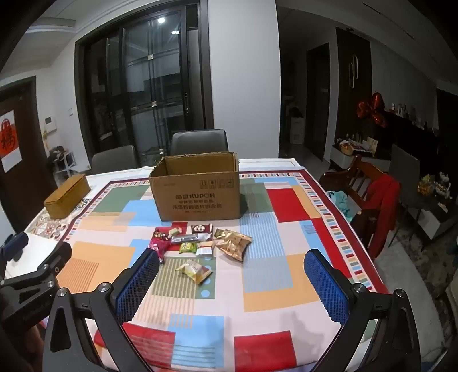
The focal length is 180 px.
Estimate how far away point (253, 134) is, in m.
1.510
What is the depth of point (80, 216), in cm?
52.0
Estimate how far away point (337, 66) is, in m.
1.635
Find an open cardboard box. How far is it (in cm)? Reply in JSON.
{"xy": [197, 197], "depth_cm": 44.4}
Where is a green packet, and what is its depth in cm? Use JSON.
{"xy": [188, 247], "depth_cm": 39.5}
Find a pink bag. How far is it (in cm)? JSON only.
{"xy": [158, 246], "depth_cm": 38.4}
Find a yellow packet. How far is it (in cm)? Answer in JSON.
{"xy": [194, 270], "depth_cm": 32.2}
